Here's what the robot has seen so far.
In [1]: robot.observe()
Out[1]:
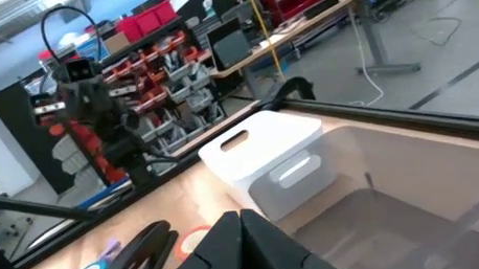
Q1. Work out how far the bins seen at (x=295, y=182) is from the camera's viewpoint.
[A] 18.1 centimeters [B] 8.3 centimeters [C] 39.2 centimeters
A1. C

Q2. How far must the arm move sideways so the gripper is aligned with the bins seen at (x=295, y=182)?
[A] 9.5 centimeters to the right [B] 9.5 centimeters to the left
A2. A

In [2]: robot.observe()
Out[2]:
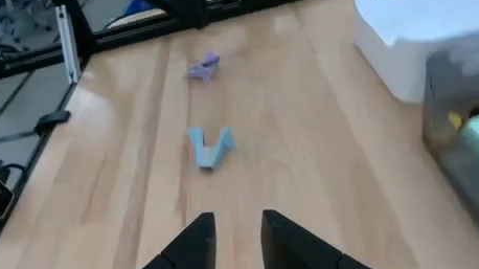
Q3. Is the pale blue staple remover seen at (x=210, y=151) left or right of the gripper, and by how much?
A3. 0.3 centimeters to the left

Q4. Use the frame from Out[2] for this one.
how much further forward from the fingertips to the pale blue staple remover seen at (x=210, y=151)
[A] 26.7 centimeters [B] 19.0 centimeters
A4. A

